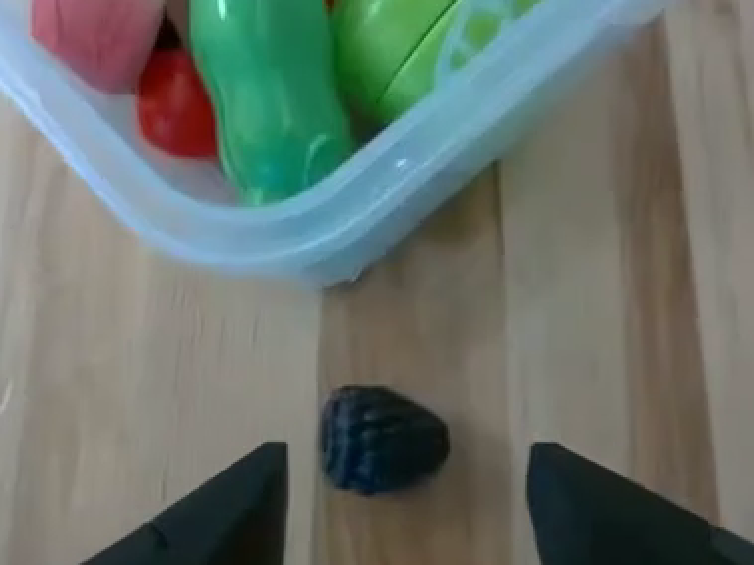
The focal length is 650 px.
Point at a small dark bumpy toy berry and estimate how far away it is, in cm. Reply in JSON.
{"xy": [380, 438], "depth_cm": 12.8}
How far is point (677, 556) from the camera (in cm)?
6.7
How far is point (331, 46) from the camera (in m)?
0.136
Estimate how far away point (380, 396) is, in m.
0.132
